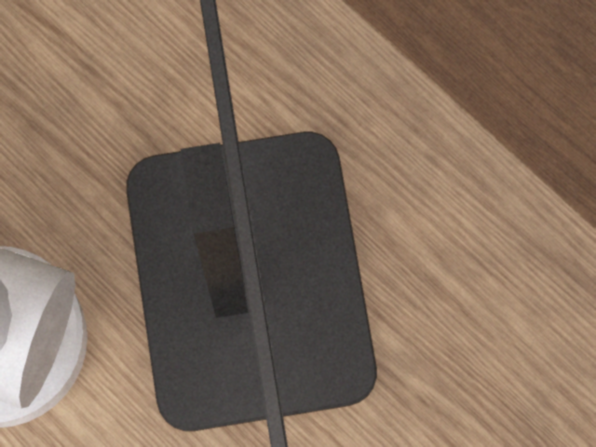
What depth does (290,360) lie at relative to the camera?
4.233 ft

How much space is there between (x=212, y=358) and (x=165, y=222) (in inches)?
4.50

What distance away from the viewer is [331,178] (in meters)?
1.326

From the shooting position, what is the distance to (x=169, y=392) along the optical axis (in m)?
1.285

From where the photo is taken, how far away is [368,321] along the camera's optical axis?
1299 mm

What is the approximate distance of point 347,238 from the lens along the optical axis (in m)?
1.314

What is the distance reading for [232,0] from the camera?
137.3 centimetres

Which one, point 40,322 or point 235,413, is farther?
point 235,413

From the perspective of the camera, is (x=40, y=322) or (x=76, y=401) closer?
(x=40, y=322)

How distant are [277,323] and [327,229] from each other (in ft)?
0.275

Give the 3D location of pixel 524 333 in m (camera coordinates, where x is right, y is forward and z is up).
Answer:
(0.175, 1.305, -0.085)

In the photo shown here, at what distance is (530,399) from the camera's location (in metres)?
1.292

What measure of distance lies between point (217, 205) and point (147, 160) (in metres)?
0.299

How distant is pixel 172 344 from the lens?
129.4 centimetres

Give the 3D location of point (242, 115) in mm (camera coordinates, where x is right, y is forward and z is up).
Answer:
(-44, 1349, 87)

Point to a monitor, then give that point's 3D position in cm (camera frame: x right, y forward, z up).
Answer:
(291, 266), at (-0.5, 130.8, -3.3)

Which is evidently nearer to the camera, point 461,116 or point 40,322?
point 40,322

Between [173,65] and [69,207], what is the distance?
0.142m
